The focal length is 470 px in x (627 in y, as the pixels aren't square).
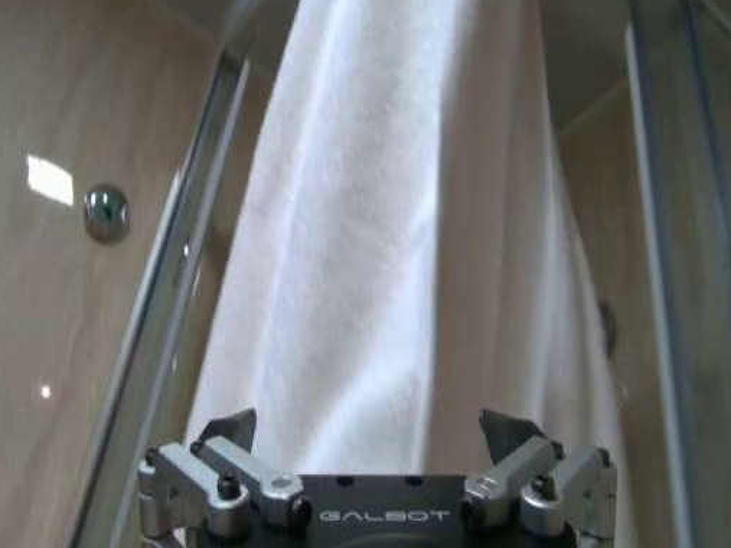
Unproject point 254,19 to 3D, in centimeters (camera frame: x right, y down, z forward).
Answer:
(-16.8, -28.9, 70.2)

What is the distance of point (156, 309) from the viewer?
593 mm

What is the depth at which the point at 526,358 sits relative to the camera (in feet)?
1.11

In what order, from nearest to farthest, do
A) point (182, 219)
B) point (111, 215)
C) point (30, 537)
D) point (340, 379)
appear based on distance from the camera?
point (340, 379)
point (182, 219)
point (30, 537)
point (111, 215)

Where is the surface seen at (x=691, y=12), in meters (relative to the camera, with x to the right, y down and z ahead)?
(0.399, -0.241, 0.591)

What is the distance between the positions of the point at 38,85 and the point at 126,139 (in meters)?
0.20

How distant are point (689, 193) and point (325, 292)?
1.371 feet

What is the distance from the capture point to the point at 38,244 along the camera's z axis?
0.93m

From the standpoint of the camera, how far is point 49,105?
39.36 inches

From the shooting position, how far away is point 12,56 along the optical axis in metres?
0.99

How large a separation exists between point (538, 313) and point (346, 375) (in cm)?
16.5

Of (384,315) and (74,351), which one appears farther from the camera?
(74,351)

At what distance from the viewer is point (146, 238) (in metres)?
1.03

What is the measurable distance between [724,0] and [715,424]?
434 millimetres

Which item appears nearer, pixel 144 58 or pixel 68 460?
pixel 68 460

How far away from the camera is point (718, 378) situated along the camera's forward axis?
428 mm

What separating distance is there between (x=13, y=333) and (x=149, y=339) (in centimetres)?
50.5

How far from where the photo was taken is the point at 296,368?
278 millimetres

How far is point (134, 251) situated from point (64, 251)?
0.14 m

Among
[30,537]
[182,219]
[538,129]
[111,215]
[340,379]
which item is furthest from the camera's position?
[111,215]

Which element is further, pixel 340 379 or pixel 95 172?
pixel 95 172

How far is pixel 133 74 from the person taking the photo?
3.613 feet

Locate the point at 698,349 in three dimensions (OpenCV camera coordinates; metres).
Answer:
(0.300, 0.051, 0.435)
